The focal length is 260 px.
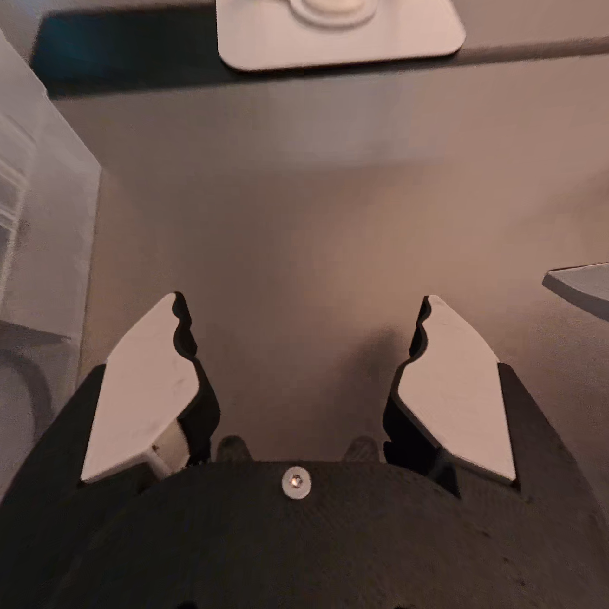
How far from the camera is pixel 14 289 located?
0.119 metres

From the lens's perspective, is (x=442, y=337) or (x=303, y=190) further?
(x=303, y=190)

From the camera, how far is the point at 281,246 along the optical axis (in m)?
0.175

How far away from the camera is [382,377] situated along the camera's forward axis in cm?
15.0

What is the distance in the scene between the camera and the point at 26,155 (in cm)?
13.4

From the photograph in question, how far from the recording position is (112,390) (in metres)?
0.072

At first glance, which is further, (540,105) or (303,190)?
(540,105)

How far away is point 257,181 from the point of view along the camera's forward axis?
191 millimetres

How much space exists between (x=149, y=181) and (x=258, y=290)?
12.0 centimetres

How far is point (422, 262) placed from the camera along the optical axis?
6.76 inches

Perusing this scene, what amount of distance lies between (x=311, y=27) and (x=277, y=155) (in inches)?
5.88

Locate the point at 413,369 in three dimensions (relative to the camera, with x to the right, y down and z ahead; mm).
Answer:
(33, 20, 79)

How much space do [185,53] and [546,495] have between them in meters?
0.355

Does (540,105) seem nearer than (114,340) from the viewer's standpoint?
No

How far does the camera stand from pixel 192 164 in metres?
0.195

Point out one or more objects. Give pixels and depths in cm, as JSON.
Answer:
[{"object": "bare grey table", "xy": [296, 184], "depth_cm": 19.0}, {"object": "dark strip", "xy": [125, 56], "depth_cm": 22.8}]

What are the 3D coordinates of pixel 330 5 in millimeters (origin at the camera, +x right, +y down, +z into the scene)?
(24, -274, 234)

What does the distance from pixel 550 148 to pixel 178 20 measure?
349mm
